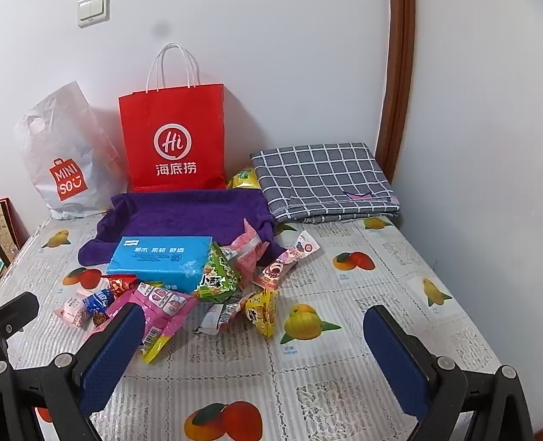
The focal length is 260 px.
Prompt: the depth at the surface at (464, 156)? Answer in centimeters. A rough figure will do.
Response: 46 centimeters

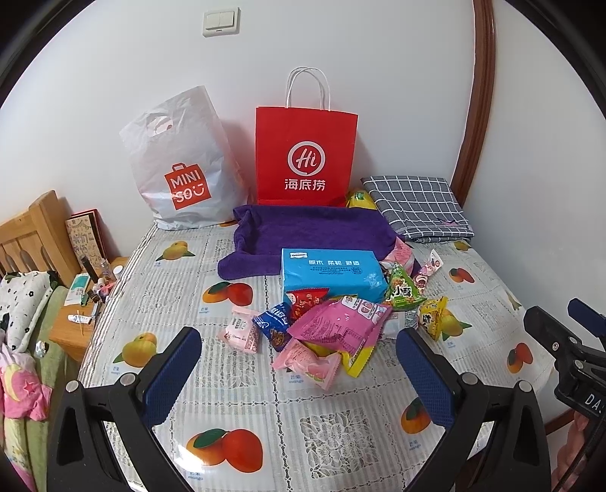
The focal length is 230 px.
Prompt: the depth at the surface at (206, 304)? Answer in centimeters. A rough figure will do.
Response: 34 centimeters

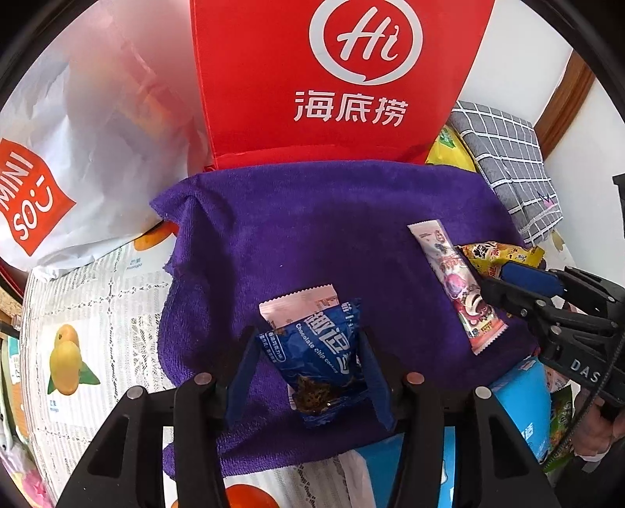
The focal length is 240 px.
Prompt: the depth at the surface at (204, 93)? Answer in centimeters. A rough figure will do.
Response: 12 centimeters

